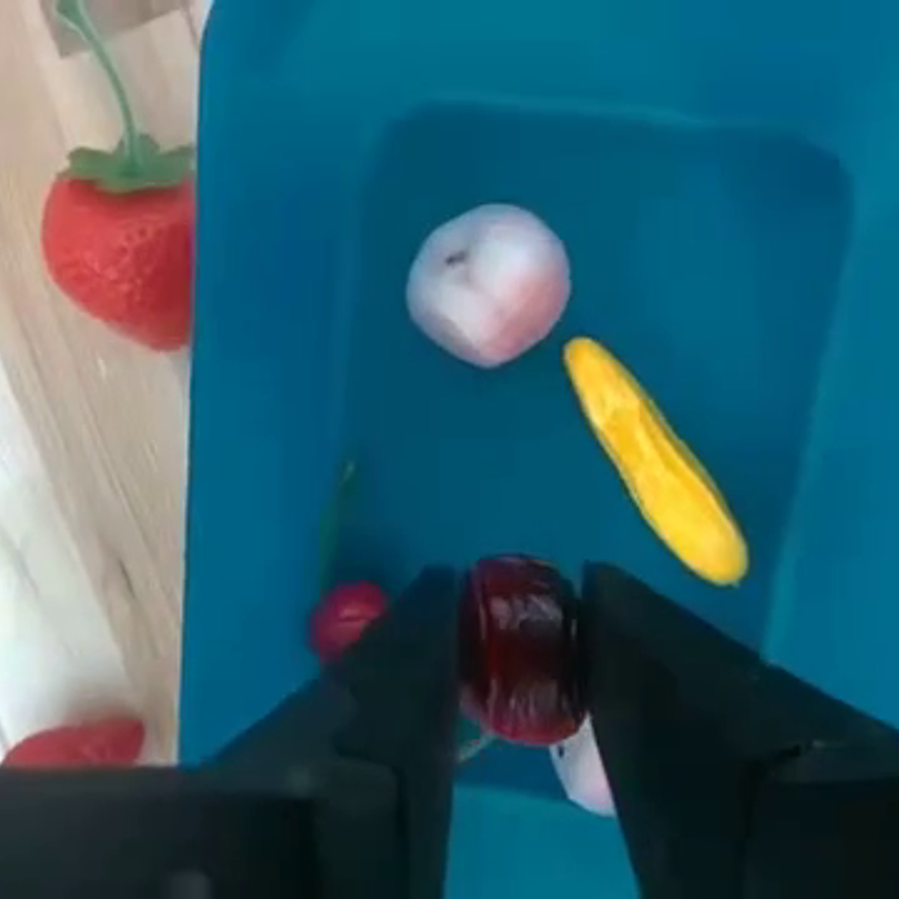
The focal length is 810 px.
If a fog effect that thickens with distance were added to this image, which of the red cherry at column 353, row 603 or the dark cherry at column 520, row 660 would stay more clearly visible?
=> the dark cherry
Numbering them 1 and 2 from the left in this photo, which gets number 1, the red strawberry at column 98, row 745 or the red cherry at column 353, row 603?
=> the red strawberry
True or false: from the camera, it is false that the red strawberry at column 98, row 745 is left of the dark cherry at column 520, row 660?
=> false
In the camera's view, which way would the red cherry at column 353, row 603 need to slide to line up with the dark cherry at column 520, row 660: left or right?
=> right
With image rows numbered from the top starting at zero, is the row number of the red strawberry at column 98, row 745 smaller than that of the red cherry at column 353, row 603?
=> no
To focus on the red cherry at column 353, row 603 instead of the dark cherry at column 520, row 660, should a photographer set the lens nearer or farther?
=> farther
